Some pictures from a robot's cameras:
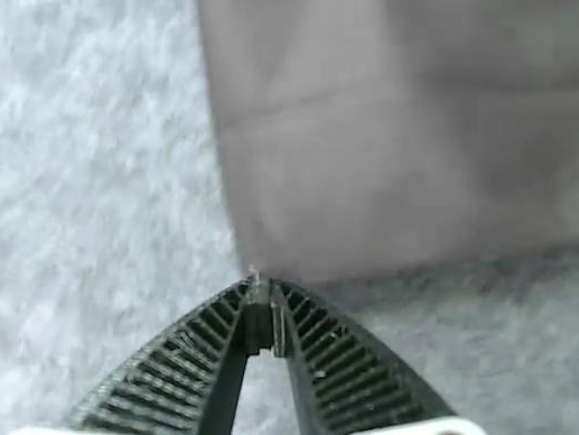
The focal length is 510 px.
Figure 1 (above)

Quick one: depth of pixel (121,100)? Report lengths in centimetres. 14.4 cm.
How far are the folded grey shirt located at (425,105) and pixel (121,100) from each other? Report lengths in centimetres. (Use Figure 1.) 8.4 cm.
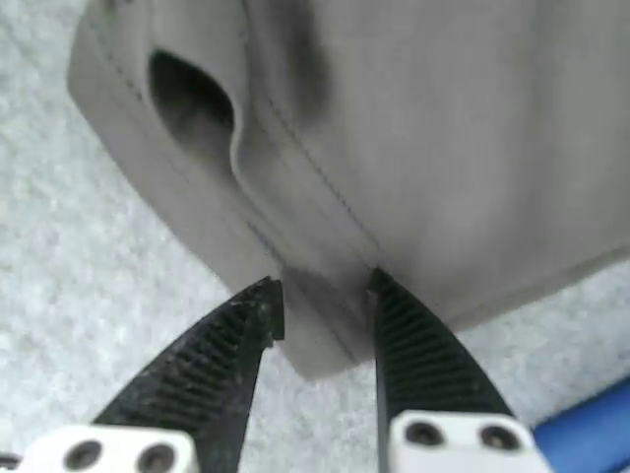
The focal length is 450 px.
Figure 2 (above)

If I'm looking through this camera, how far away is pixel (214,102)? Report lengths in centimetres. 10.9 cm.
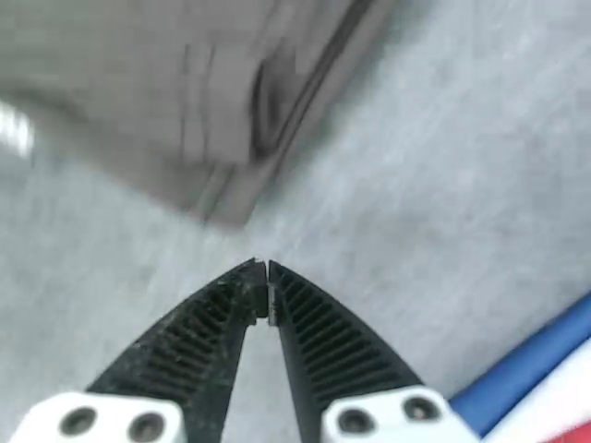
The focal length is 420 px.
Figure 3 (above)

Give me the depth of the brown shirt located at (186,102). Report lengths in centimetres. 14.3 cm.
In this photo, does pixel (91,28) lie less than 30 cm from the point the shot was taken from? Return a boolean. True
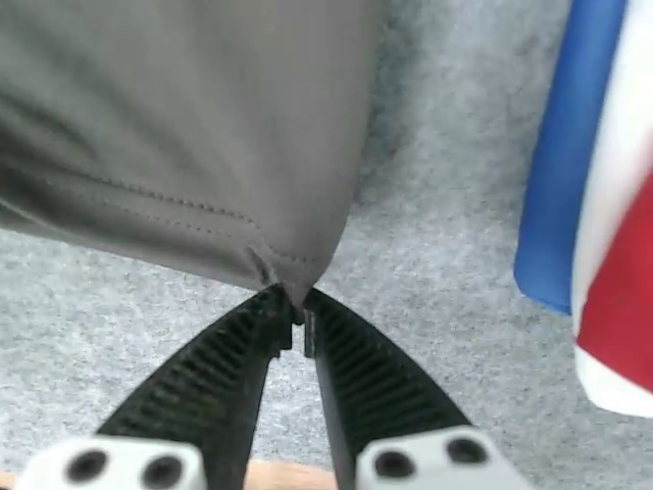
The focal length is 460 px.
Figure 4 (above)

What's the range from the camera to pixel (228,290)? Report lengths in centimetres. 16.4 cm.
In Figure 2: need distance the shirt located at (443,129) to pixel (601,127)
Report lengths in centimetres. 3.5 cm.
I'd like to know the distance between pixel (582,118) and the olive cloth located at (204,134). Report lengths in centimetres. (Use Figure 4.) 9.3 cm.
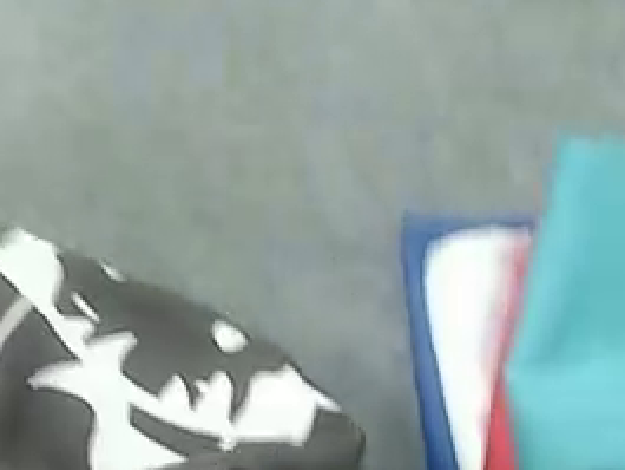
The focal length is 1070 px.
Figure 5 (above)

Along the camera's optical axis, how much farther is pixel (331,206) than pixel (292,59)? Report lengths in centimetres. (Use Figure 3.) 2.4 cm.
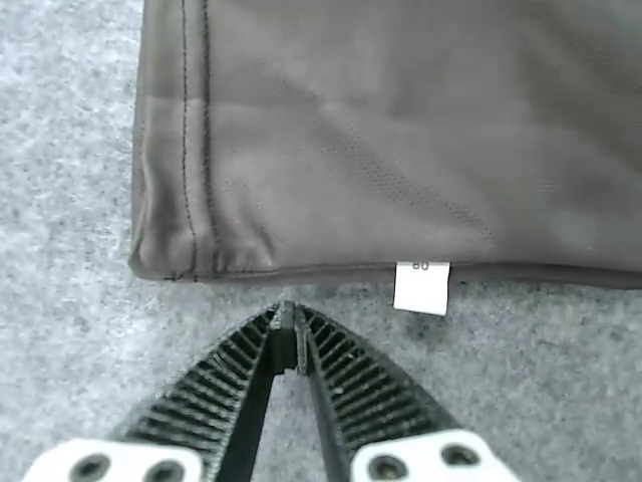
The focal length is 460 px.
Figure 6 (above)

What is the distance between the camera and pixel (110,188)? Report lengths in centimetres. 14.2 cm.
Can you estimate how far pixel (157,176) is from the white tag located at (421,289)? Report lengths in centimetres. 8.1 cm.
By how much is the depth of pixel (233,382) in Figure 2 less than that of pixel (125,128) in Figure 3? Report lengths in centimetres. 5.7 cm.
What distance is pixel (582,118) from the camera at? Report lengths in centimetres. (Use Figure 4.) 10.5 cm.
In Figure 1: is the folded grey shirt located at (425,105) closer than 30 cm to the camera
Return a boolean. True
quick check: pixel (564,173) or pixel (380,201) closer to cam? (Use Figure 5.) Pixel (564,173).
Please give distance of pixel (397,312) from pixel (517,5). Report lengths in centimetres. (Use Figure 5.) 14.2 cm.
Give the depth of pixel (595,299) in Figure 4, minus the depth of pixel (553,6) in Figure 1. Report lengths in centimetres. -3.3 cm.
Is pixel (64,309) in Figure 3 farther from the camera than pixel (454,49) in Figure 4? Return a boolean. True
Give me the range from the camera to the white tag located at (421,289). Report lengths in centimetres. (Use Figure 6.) 12.5 cm.
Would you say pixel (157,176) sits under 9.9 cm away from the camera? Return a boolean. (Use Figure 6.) False
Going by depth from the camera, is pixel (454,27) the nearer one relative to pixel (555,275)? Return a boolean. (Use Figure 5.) False
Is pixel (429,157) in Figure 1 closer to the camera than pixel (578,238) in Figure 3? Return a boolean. True
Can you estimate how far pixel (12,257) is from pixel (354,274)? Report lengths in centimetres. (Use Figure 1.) 9.5 cm.
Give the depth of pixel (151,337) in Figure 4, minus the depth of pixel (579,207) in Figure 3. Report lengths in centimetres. 2.5 cm.
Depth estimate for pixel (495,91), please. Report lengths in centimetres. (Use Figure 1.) 13.2 cm.
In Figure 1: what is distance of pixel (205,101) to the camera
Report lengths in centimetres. 14.3 cm.
